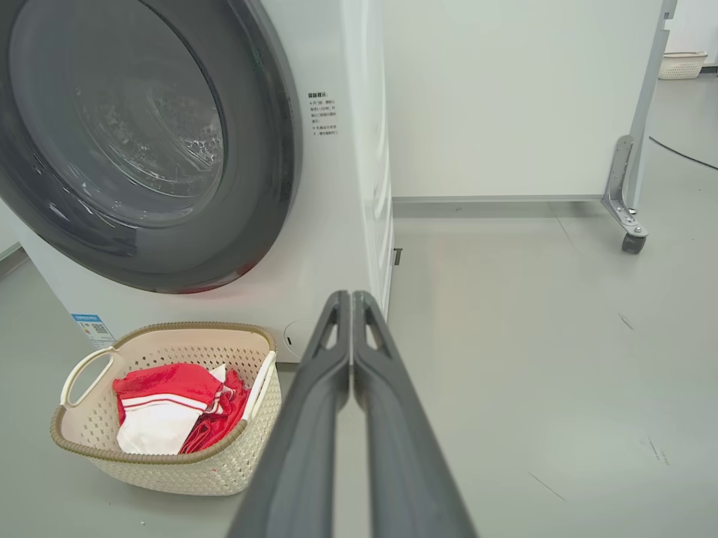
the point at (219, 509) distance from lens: 46.8 cm
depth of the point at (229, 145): 40.6 cm
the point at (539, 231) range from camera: 103.2 cm
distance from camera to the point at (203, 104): 43.3 cm
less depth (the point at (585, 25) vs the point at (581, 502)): the point at (581, 502)
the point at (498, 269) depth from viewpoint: 90.3 cm
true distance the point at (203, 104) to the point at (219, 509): 52.7 cm
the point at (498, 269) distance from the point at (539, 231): 22.6 cm
